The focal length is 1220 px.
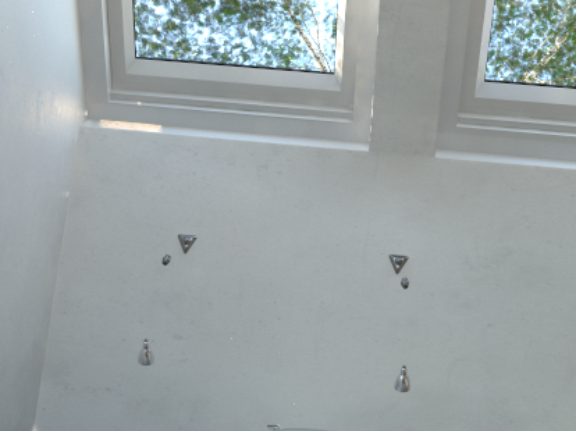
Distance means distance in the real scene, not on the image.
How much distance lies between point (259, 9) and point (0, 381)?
1266mm

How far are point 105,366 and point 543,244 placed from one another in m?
1.23

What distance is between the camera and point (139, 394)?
3233mm

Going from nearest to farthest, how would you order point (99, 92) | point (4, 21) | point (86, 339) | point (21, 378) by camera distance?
point (4, 21) → point (21, 378) → point (86, 339) → point (99, 92)

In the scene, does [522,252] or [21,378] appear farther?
[522,252]

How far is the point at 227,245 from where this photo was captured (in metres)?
3.35

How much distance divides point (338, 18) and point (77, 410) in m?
1.29

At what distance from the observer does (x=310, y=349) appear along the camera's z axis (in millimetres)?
3244

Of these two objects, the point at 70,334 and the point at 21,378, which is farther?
the point at 70,334

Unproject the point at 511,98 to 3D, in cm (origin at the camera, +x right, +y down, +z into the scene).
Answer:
(62, -32, 344)

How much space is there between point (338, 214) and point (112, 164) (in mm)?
652

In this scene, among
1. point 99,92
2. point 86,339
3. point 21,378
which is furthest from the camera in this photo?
point 99,92

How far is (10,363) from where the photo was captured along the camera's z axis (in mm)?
2997

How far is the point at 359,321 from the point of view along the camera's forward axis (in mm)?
3259

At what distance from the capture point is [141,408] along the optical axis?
3.22m

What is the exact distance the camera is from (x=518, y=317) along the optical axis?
127 inches

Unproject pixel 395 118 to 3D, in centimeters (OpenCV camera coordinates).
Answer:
(30, -26, 336)

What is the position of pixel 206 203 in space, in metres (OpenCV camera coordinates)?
(-0.22, -0.03, 3.40)

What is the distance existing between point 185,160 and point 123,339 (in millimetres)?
538

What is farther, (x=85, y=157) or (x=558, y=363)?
(x=85, y=157)

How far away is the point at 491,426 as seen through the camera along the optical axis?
10.3 feet

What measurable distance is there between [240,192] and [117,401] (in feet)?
2.20

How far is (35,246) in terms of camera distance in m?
3.15
